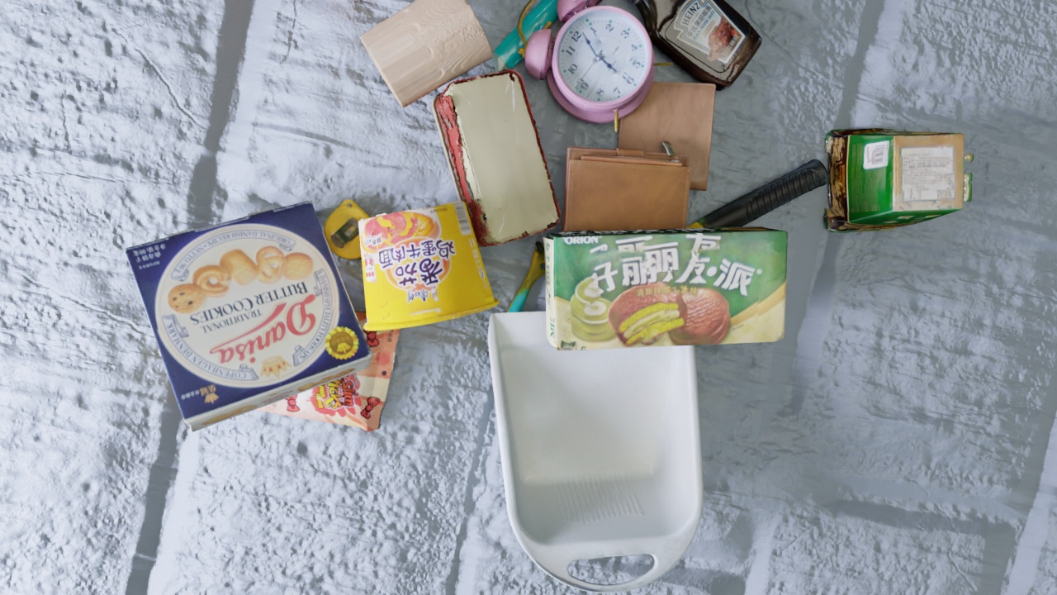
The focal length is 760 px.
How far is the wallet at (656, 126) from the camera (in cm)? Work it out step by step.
Edge pixels: (692, 82), (692, 190)
Physical span ≈ 11.6 cm
Apparent span = 190 - 82 = 108 px
Distance = focal length · physical span / apparent span = 760 · 11.6 / 108 = 81.6 cm
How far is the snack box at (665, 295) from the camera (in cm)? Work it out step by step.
Edge pixels: (545, 291), (786, 284)
Physical span ≈ 24.5 cm
Apparent span = √((786 - 545)² + (291 - 284)²) = 241 px
Distance = focal length · physical span / apparent span = 760 · 24.5 / 241 = 77.3 cm
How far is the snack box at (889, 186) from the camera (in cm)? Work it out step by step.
Edge pixels: (828, 178), (972, 178)
Physical span ≈ 15.5 cm
Apparent span = 972 - 828 = 144 px
Distance = focal length · physical span / apparent span = 760 · 15.5 / 144 = 81.8 cm
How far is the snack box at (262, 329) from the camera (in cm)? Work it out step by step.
Edge pixels: (156, 342), (340, 276)
Physical span ≈ 19.2 cm
Apparent span = √((340 - 156)² + (342 - 276)²) = 195 px
Distance = focal length · physical span / apparent span = 760 · 19.2 / 195 = 74.8 cm
